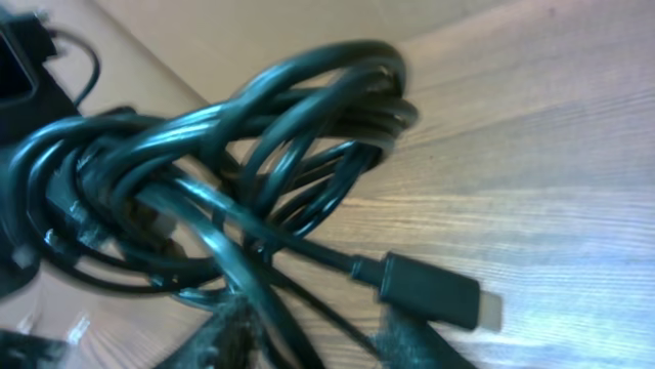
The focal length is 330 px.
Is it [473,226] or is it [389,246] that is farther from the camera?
[389,246]

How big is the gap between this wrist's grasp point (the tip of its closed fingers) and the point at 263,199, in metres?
0.035

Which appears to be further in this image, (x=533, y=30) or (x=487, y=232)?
(x=533, y=30)

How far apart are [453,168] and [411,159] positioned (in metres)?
0.069

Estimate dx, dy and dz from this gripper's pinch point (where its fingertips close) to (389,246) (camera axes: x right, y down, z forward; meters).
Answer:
(0.087, 0.050, 0.351)

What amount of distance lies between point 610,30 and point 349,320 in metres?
0.500

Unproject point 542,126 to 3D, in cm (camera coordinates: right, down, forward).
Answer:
(27.0, -7.0, 40.9)

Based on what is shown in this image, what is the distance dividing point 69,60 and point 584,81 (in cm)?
110.7

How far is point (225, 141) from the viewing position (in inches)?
3.32

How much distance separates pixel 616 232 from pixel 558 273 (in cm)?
6.4

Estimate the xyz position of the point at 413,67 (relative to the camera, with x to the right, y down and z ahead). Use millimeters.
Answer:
(165, -214, 613)

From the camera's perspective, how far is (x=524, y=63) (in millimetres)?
474

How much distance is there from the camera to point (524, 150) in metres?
0.406

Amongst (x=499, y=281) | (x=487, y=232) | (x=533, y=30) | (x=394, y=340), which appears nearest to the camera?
(x=394, y=340)

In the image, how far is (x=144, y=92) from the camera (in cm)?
101.3

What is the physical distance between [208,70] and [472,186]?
0.815 metres

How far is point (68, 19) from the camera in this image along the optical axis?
2.810 feet

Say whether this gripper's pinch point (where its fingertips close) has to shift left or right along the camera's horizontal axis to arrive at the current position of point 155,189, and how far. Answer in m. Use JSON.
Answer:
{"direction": "left", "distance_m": 0.050}

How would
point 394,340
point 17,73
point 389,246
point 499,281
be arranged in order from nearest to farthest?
1. point 394,340
2. point 17,73
3. point 499,281
4. point 389,246

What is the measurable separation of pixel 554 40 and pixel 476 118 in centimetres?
15.4

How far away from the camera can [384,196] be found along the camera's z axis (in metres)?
0.495

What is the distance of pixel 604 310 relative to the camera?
28.8 cm

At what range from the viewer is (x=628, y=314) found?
0.279m

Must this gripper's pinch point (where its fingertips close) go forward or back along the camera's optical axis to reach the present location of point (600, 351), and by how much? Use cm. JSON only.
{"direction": "forward", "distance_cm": 18.2}

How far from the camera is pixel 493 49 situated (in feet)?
1.710

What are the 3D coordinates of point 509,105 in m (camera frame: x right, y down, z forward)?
(0.252, -0.106, 0.452)

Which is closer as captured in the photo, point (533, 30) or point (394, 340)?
point (394, 340)
